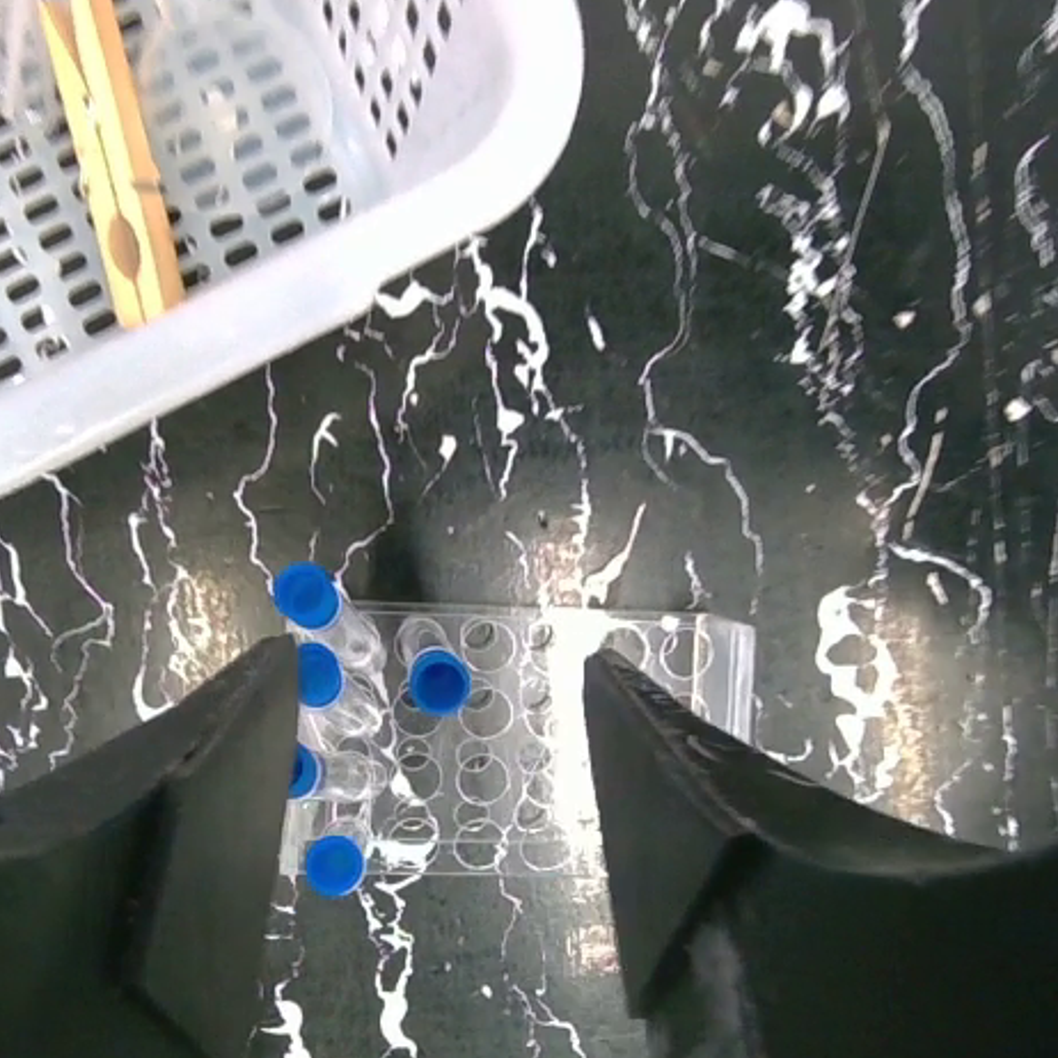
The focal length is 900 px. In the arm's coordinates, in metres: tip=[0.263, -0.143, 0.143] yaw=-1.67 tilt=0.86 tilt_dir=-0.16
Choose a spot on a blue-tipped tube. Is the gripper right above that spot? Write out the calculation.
Blue-tipped tube: at (312, 605)
Going straight down, the gripper lands at: (422, 610)
Error right in the picture ≈ -0.027 m
Error up in the picture ≈ 0.007 m
Picture right, in the arm's axes = (cos(yaw), sin(yaw)) = (cos(-1.67), sin(-1.67)) = (-0.099, -0.995)
Picture up, in the arm's axes = (-sin(yaw), cos(yaw)) = (0.995, -0.099)
Move = error right × picture right + error up × picture up = -0.027 × (-0.099, -0.995) + 0.007 × (0.995, -0.099) = (0.010, 0.026) m
Target = tip + move = (0.263, -0.143) + (0.010, 0.026) = (0.273, -0.117) m
Length of the move = √(0.010² + 0.026²) = 0.028 m
Lined up (within 0.02 m)? 0.028 ≥ 0.02, so no
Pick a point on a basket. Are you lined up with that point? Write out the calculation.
Basket: at (340, 136)
Going straight down, the gripper lands at: (422, 610)
Error right in the picture ≈ -0.026 m
Error up in the picture ≈ 0.144 m
Picture right, in the arm's axes = (cos(yaw), sin(yaw)) = (cos(-1.67), sin(-1.67)) = (-0.099, -0.995)
Picture up, in the arm's axes = (-sin(yaw), cos(yaw)) = (0.995, -0.099)
Move = error right × picture right + error up × picture up = -0.026 × (-0.099, -0.995) + 0.144 × (0.995, -0.099) = (0.146, 0.012) m
Target = tip + move = (0.263, -0.143) + (0.146, 0.012) = (0.409, -0.131) m
Length of the move = √(0.146² + 0.012²) = 0.146 m
Lined up (within 0.02 m)? 0.146 ≥ 0.02, so no
